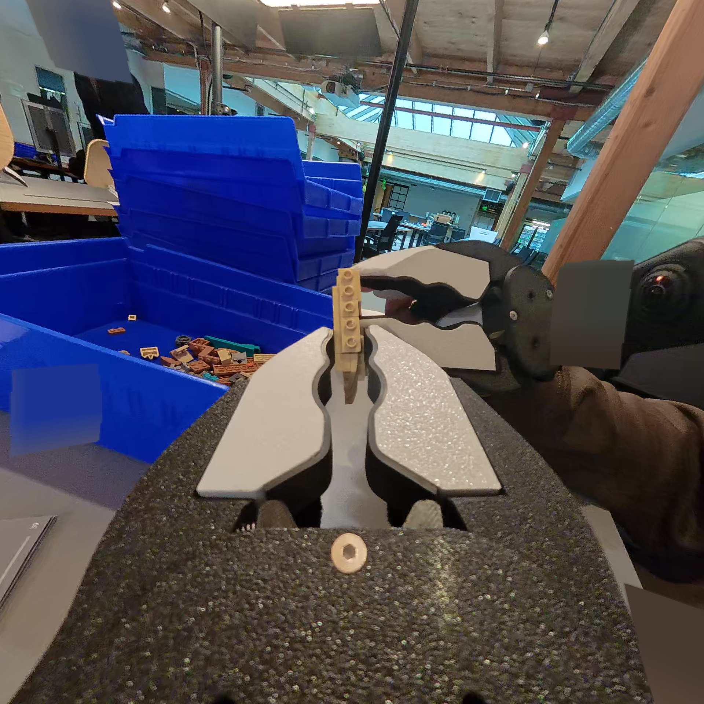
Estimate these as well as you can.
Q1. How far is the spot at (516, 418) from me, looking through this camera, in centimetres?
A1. Estimated at 26.9 centimetres.

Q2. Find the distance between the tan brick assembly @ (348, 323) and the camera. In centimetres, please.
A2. Around 13.0 centimetres.

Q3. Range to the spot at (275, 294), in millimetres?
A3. It's about 355 millimetres away.

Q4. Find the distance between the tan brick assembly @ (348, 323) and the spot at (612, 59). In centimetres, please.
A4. Best guess: 600.6 centimetres.

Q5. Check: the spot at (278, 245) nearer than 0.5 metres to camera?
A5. Yes.

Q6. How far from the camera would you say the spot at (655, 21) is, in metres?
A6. That's 3.024 metres.

